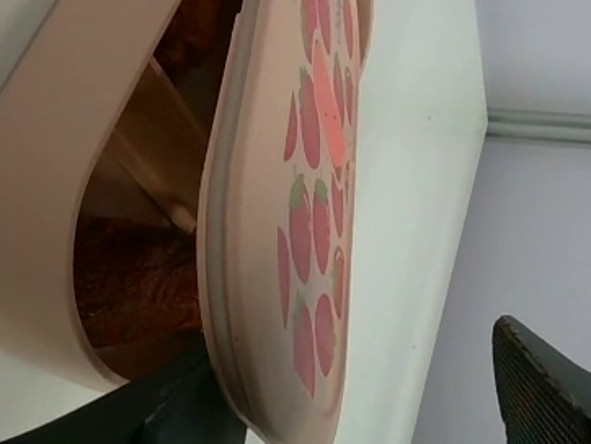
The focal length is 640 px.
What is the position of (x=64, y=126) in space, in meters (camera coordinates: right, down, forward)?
(-0.051, -0.021, 0.149)

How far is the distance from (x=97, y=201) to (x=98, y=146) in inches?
2.00

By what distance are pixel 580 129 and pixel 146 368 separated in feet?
2.265

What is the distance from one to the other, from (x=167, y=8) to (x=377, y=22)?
26.7 centimetres

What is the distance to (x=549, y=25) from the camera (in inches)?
24.97

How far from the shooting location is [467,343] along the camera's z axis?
67.5 centimetres

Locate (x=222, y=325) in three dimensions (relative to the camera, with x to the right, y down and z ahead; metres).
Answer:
(-0.011, 0.016, 0.101)

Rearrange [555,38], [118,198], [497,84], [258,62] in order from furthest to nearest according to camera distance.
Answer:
[497,84], [555,38], [118,198], [258,62]

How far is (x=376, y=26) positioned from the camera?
39.3 centimetres

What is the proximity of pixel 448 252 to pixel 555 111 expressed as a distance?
237 millimetres

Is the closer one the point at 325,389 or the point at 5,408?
the point at 325,389

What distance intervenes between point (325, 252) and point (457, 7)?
493 millimetres

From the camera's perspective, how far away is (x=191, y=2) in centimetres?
17.1

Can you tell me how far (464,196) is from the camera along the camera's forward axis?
708 millimetres

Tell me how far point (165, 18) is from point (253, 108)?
0.056 meters

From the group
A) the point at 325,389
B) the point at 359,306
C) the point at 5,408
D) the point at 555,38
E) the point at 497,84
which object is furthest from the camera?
the point at 497,84

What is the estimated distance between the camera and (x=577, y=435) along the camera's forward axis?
83mm

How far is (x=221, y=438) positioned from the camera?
0.120 m

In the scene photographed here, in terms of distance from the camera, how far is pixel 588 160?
2.406 feet

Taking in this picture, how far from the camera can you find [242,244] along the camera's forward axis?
0.329ft

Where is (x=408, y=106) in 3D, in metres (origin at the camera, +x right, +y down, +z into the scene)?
(0.085, -0.086, 0.473)

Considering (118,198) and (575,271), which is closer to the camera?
(118,198)

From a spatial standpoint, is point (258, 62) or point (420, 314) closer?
point (258, 62)
